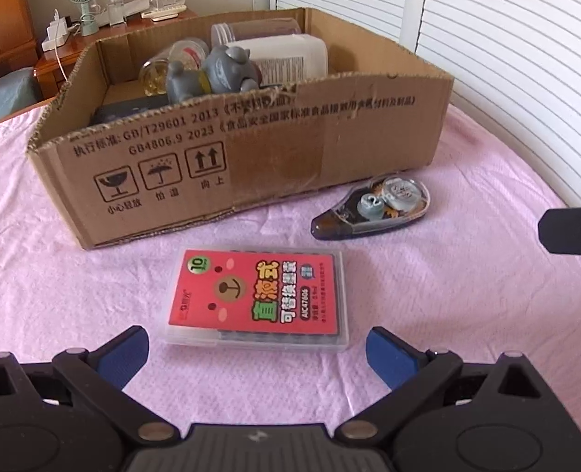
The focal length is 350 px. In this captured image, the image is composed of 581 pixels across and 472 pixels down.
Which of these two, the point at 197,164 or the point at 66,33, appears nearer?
the point at 197,164

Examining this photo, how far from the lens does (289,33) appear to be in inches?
12.63

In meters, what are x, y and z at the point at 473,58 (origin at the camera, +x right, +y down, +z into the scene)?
(0.309, -0.293, 0.457)

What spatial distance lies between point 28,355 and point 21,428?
126 mm

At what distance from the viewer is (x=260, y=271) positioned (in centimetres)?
16.8

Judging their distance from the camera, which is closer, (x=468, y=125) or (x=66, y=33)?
(x=468, y=125)

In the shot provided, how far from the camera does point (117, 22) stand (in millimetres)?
812

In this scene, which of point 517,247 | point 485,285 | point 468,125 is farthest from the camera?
point 468,125

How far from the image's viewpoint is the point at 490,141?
0.921 ft

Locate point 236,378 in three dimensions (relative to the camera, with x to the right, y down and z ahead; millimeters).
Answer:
(-23, 63, 141)

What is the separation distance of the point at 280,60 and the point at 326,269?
0.19 m

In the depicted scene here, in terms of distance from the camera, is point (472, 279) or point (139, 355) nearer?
point (139, 355)

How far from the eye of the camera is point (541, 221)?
117 millimetres

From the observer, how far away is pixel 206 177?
17.8 centimetres

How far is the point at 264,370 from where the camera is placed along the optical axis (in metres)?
0.14

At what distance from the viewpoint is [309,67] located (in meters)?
0.27

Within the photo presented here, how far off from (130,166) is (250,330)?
0.10 m

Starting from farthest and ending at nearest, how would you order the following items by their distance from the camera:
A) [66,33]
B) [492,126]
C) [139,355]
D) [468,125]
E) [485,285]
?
1. [66,33]
2. [492,126]
3. [468,125]
4. [485,285]
5. [139,355]

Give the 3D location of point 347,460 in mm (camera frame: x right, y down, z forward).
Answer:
(11, 39, 50)

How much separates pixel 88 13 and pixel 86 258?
3.283ft

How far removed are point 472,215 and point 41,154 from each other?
262 mm

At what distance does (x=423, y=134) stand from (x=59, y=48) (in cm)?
100.2

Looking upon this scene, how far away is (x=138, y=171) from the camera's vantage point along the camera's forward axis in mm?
158
